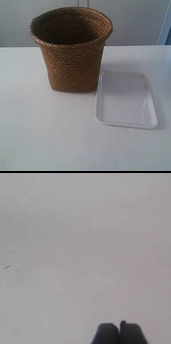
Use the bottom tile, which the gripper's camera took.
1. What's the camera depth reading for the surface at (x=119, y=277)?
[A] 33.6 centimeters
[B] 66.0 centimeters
[A]
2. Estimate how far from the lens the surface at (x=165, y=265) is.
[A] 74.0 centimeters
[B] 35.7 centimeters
[B]
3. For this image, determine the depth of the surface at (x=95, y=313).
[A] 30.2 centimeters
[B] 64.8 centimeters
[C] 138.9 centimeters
[A]
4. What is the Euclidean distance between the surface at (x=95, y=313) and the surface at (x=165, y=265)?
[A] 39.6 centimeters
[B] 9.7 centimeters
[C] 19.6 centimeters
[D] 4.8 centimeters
[B]
